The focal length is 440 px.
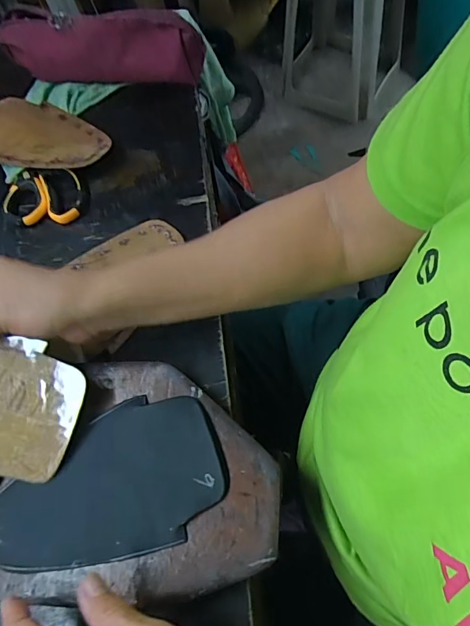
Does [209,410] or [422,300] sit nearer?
[422,300]

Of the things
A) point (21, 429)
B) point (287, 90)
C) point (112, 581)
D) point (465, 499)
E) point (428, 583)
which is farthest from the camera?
point (287, 90)

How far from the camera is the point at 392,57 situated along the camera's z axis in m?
1.429

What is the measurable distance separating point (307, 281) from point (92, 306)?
16.8 cm

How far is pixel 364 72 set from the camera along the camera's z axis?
1403mm

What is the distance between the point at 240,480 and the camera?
12.37 inches

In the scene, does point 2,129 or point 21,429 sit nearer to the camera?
point 21,429

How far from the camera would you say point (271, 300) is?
14.70 inches

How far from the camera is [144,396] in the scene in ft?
1.169

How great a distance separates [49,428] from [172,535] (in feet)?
0.403

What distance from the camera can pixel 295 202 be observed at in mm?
358

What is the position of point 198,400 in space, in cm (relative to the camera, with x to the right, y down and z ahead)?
(-2.6, 7.1, 34.8)

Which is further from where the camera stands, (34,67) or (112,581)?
(34,67)

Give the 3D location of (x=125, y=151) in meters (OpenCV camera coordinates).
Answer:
(-0.116, -0.176, 0.516)

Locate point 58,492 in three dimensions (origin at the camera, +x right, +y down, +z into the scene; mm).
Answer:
(-125, 132, 326)

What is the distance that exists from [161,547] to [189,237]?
280 mm

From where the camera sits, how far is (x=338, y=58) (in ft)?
5.266

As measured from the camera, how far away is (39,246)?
1.556 feet

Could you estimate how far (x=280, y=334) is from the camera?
1.627 ft

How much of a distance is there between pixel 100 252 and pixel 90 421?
0.590 ft

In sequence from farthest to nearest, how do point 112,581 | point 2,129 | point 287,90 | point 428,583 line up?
1. point 287,90
2. point 2,129
3. point 112,581
4. point 428,583

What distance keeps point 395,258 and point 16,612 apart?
34.2cm

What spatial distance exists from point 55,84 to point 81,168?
0.494 feet
